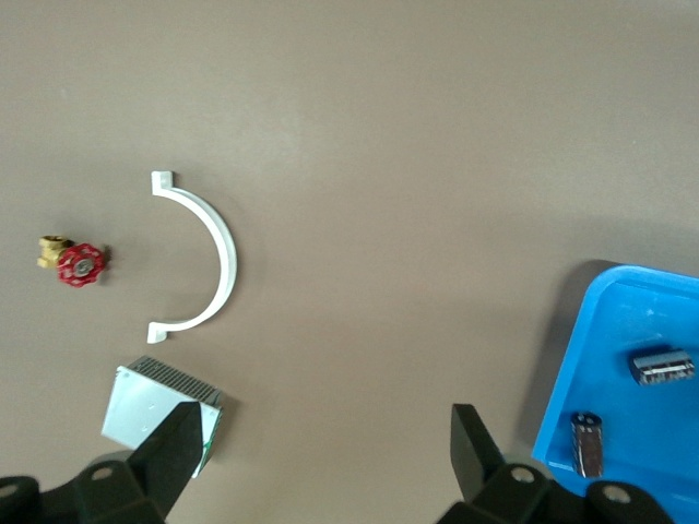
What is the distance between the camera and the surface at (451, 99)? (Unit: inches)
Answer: 16.3in.
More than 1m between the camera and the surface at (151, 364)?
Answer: Nope.
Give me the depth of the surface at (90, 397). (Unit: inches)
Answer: 21.5in.
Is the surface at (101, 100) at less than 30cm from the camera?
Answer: Nope.
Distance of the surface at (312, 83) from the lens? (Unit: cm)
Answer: 42.9cm.
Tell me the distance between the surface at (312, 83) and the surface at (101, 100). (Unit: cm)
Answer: 24.1cm.
